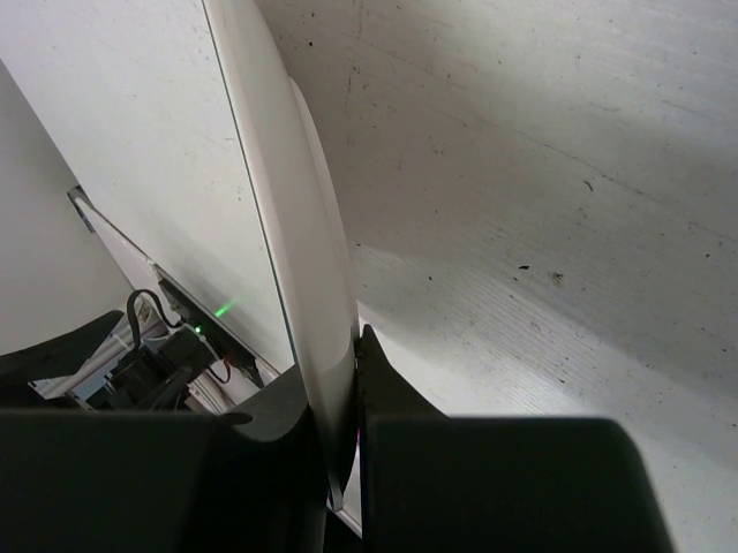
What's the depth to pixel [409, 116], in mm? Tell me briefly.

The range from the camera to pixel [409, 116] is 142 mm.

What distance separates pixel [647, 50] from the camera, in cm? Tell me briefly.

Pixel [647, 50] lies at roughly 8.9 cm from the camera.

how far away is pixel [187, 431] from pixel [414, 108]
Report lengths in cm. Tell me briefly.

Pixel [414, 108] and pixel [187, 431] sit about 12.8 cm from each other.

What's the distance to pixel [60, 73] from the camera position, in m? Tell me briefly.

The distance from the camera to pixel [60, 73] is 0.360 m.

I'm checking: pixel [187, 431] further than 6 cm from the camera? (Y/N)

N

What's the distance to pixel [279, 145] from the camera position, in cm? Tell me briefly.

The camera is separated from pixel [279, 145] by 7.9 cm.

